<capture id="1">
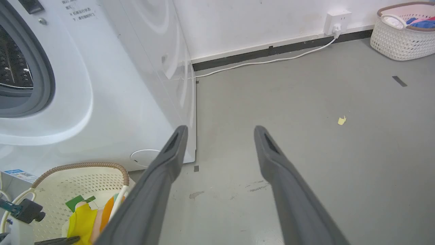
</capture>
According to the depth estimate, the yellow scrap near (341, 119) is 57.0 cm from the camera.
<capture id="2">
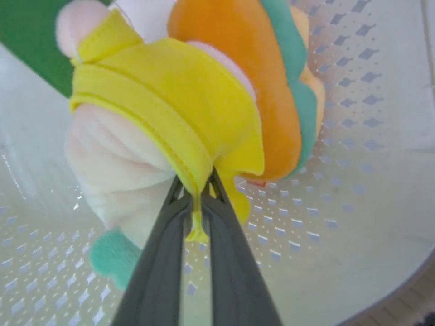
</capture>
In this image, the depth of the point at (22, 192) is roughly 18.3 cm.
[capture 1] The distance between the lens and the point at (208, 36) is 73.0 cm.
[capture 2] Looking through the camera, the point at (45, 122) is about 17.8 cm away.
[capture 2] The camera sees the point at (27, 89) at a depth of 17.0 cm.
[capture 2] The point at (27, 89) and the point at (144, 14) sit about 11.3 cm from each other.
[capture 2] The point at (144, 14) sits 17.7 cm from the camera.
